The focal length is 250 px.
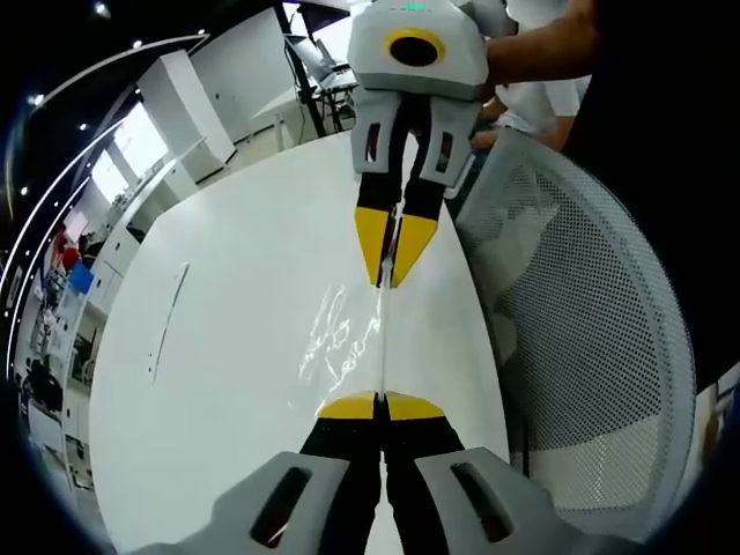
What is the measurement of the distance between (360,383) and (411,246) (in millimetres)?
170

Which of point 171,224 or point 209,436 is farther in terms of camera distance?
point 171,224

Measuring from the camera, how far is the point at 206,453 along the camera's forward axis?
215mm

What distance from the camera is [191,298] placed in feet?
1.298

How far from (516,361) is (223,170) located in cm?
423.7

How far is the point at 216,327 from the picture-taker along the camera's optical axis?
1.108 feet

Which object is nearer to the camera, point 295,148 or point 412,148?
point 412,148

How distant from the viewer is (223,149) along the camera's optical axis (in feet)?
10.272

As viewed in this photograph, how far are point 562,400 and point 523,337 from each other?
0.297 feet

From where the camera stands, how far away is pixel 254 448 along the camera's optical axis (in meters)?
0.219

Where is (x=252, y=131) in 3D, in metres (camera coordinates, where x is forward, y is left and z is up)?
(3.632, 2.362, 2.812)

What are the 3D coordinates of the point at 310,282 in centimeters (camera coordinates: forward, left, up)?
(34.5, 9.5, -0.6)

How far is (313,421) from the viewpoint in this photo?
232 mm

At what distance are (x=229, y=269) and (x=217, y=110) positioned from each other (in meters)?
4.930

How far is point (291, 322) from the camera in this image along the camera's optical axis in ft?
1.027

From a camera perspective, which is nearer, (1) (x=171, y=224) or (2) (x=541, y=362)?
(2) (x=541, y=362)

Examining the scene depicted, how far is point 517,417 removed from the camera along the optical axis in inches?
8.59

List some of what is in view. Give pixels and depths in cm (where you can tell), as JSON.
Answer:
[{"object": "glossy white table", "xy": [254, 347], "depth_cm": 30.2}, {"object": "clear plastic zip bag", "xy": [378, 335]}]
